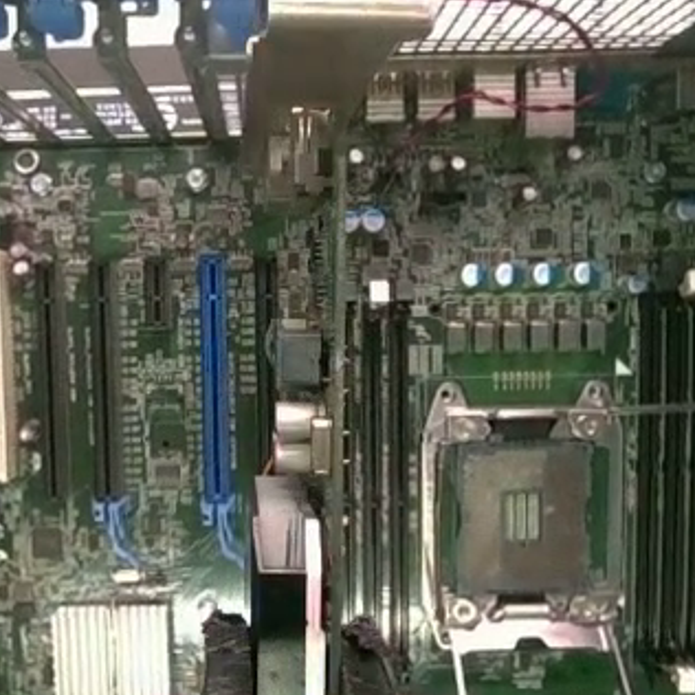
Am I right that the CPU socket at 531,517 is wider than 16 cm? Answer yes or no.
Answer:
No
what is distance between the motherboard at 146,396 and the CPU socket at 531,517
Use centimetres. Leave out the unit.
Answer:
15.4
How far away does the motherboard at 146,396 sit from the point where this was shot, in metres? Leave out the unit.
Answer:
0.329
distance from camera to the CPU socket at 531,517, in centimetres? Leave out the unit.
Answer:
33.0
